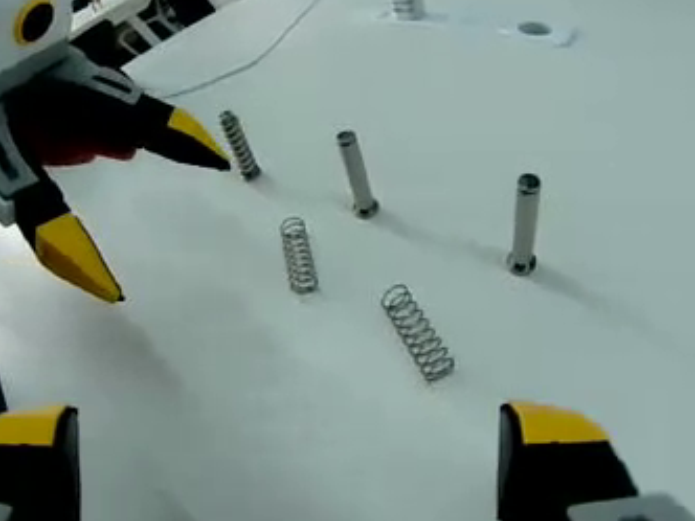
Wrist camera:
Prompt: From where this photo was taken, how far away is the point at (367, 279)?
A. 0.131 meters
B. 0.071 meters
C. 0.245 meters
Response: C

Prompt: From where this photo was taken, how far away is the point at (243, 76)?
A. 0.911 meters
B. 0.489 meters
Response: B

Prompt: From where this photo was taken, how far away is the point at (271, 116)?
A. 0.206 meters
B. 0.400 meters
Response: B

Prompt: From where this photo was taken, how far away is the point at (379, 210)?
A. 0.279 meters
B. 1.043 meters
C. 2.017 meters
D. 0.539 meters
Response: A

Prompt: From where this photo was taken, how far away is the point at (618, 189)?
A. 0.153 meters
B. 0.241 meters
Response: B

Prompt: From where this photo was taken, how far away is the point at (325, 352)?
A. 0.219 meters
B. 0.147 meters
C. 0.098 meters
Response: A

